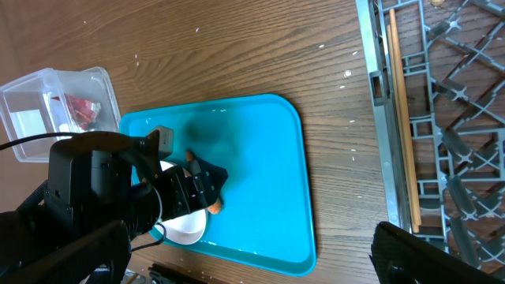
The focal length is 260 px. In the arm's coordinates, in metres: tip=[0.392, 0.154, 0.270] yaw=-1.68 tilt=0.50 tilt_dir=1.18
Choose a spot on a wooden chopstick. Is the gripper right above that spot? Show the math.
Wooden chopstick: at (400, 91)
Where the gripper would land: (351, 114)
Gap right in the picture ≈ 0.049 m
Gap up in the picture ≈ 0.034 m
Picture right, in the arm's axes = (cos(yaw), sin(yaw)) = (cos(-1.68), sin(-1.68)) = (-0.109, -0.994)
Picture up, in the arm's axes = (-sin(yaw), cos(yaw)) = (0.994, -0.109)
Move = gap right × picture right + gap up × picture up = 0.049 × (-0.109, -0.994) + 0.034 × (0.994, -0.109) = (0.028, -0.052) m
Goal = tip + move = (0.392, 0.154) + (0.028, -0.052) = (0.420, 0.102) m
Distance to move = √(0.028² + (-0.052)²) = 0.059 m
Lined up (within 0.02 m)? 0.059 ≥ 0.02, so no
